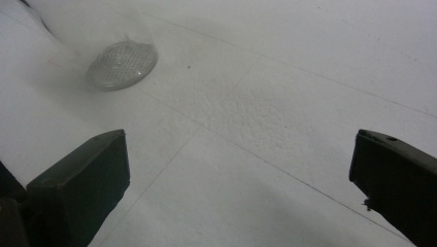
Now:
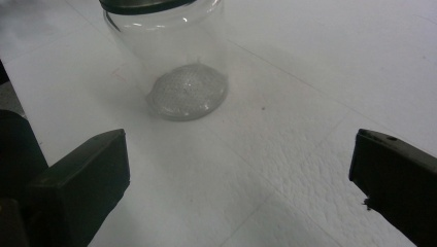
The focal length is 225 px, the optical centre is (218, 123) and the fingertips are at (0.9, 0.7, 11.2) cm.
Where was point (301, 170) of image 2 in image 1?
[221, 107]
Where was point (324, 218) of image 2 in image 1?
[240, 138]
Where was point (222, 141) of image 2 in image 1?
[154, 98]
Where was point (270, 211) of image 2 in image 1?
[197, 141]
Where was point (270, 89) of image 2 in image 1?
[194, 50]
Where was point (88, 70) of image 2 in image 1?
[21, 64]
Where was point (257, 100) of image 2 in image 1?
[183, 61]
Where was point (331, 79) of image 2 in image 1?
[245, 35]
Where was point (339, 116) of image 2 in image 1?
[252, 62]
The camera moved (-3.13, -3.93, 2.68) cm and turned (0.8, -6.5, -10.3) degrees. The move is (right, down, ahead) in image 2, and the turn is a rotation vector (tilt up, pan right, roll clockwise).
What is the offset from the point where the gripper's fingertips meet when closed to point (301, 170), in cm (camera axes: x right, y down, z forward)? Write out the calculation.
In image 1: (221, 107)
Lens distortion: small
With the camera's turn undone = (221, 107) rotated by (-0.8, 6.5, 10.3) degrees = (249, 113)
Shift in y = 113 - 170 = -57 px
Pixels from centre = 113 - 123 = -10 px
Depth = (focal length · move down - pixels from centre · move ahead) / shift = (225 · (-3.93) - (-10) · 2.68) / (-57) = (-884.25 - (-26.8)) / (-57) = -857.45 / (-57) = 15.0 cm
Right of the camera = (x - centre x) · depth / focal length = (301 - 218) · 15.0 / 225 = 5.5 cm
Down from the camera = (y - centre y) · depth / focal length = (170 - 123) · 15.0 / 225 = 3.1 cm
Offset = (right, down, depth) - fingertips = (5.5, 3.1, 15.0) - (0.9, 0.7, 11.2) = (4.6, 2.4, 3.8) cm
Between the fingers? no
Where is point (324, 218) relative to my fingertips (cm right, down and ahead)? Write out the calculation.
In image 1: (240, 138)
Lens distortion: small
With the camera's turn undone = (240, 138) rotated by (-0.8, 6.5, 10.3) degrees = (263, 148)
Shift in y = 148 - 218 = -70 px
Pixels from centre = 148 - 123 = 25 px
Depth = (focal length · move down - pixels from centre · move ahead) / shift = (225 · (-3.93) - 25 · 2.68) / (-70) = (-884.25 - 67) / (-70) = -951.25 / (-70) = 13.6 cm
Right of the camera = (x - centre x) · depth / focal length = (324 - 218) · 13.6 / 225 = 6.4 cm
Down from the camera = (y - centre y) · depth / focal length = (218 - 123) · 13.6 / 225 = 5.7 cm
Offset = (right, down, depth) - fingertips = (6.4, 5.7, 13.6) - (0.9, 0.7, 11.2) = (5.5, 5.0, 2.4) cm
Between the fingers? no
